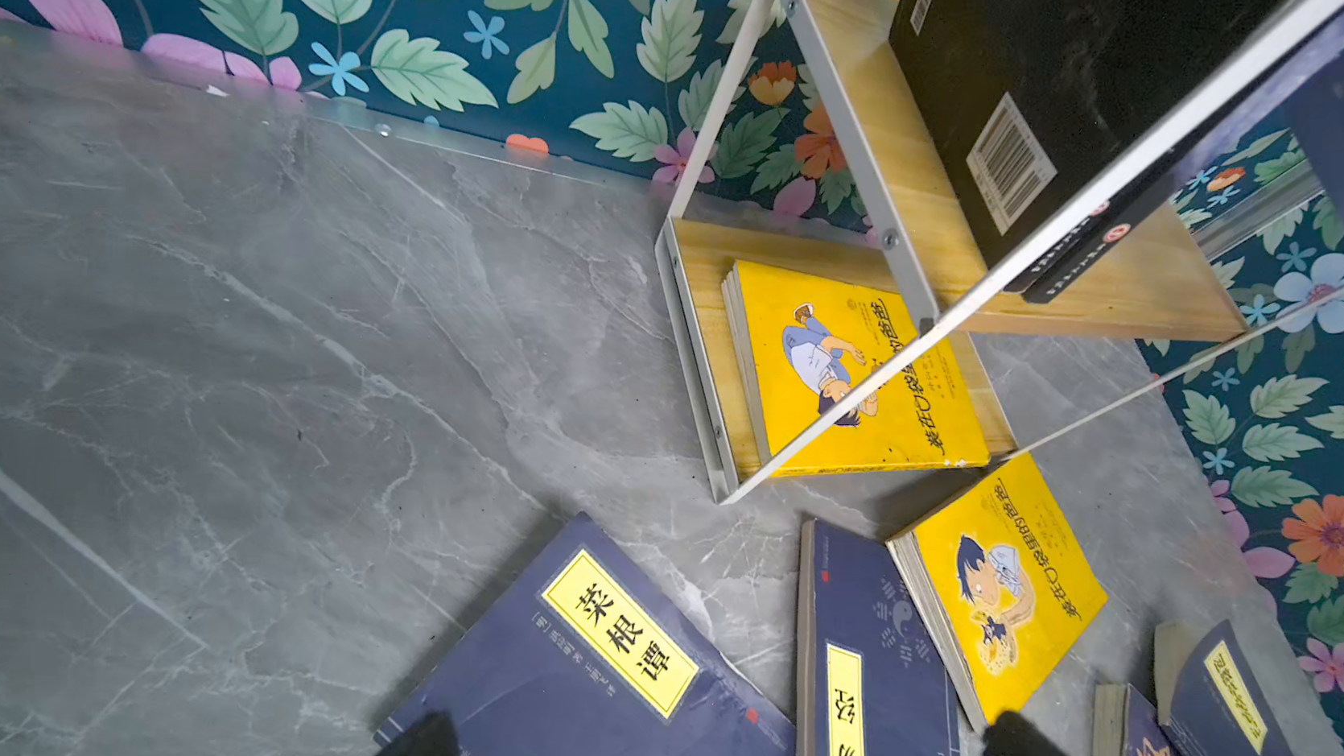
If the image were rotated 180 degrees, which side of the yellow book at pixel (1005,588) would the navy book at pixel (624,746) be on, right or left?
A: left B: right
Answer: B
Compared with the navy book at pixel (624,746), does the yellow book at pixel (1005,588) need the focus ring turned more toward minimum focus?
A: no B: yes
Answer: A
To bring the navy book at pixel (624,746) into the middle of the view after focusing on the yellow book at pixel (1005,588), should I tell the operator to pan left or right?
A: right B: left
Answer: B
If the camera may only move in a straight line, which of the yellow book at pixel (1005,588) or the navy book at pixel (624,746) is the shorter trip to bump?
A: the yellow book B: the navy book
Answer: B
